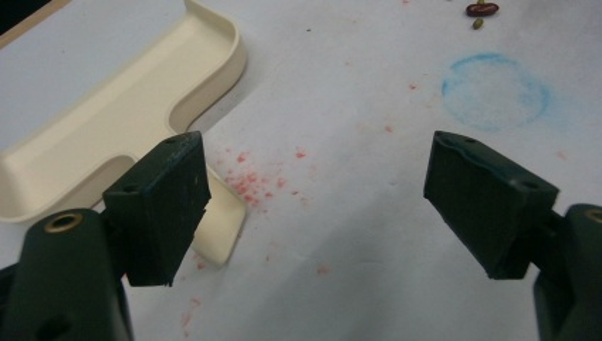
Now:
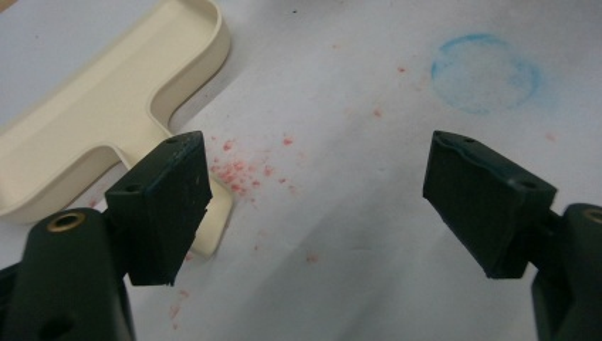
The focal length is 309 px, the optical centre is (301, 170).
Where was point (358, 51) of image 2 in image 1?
[370, 69]
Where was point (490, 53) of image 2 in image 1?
[500, 72]
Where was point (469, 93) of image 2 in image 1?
[479, 110]
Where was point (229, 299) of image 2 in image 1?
[240, 308]
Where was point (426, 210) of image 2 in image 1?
[435, 225]
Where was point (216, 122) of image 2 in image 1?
[231, 135]
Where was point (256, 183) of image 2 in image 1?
[268, 195]
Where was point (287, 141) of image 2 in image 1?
[300, 154]
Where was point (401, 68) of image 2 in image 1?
[412, 86]
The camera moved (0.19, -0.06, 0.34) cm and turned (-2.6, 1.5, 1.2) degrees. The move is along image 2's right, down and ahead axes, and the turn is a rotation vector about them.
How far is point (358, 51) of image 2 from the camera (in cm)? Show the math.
In image 1: (370, 69)
Lens distortion: small
Without the rotation = (370, 69) rotated by (2.6, -1.5, -1.2) degrees = (360, 52)
Disparity in x = 360 - 358 = 2 px, too small to triangulate
Depth by eye ≈ 16.9 cm
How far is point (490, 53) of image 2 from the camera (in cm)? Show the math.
In image 1: (500, 72)
Lens distortion: small
Without the rotation = (500, 72) rotated by (2.6, -1.5, -1.2) degrees = (490, 54)
Disparity in y = 54 - 53 = 1 px, too small to triangulate
Depth by eye ≈ 14.9 cm
